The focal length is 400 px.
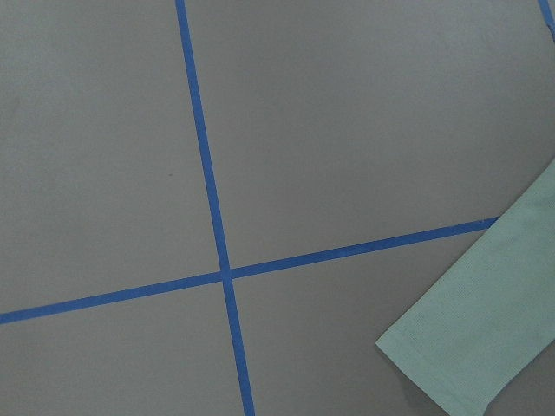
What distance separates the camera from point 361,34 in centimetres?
44.5

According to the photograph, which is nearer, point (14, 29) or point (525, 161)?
point (525, 161)

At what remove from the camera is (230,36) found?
0.446 meters

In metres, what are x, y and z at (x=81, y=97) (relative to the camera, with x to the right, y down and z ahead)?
(-0.214, -0.123, 0.438)

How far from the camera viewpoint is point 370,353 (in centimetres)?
39.6

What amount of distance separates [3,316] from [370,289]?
1.214ft

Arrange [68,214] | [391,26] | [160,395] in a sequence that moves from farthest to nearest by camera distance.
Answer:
[391,26] > [68,214] > [160,395]

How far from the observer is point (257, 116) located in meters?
0.432

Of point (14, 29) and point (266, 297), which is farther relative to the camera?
point (14, 29)

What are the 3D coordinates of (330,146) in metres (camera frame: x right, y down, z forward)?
(0.056, -0.067, 0.426)

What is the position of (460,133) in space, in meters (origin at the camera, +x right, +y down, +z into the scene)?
(0.194, -0.082, 0.427)

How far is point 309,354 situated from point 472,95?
32.1 cm

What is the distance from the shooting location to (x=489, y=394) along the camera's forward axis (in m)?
0.386

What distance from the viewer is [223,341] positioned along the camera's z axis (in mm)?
399

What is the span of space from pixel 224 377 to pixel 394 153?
0.934ft

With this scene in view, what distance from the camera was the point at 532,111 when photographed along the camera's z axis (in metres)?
0.430

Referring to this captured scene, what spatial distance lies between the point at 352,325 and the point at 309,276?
0.209 feet

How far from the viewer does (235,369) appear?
394mm

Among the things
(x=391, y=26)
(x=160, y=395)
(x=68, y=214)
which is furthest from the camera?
(x=391, y=26)

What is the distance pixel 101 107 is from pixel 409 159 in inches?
13.15

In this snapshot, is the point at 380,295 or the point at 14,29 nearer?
the point at 380,295

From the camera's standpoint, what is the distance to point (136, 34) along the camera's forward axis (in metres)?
0.448

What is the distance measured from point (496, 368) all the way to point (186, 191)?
1.159ft
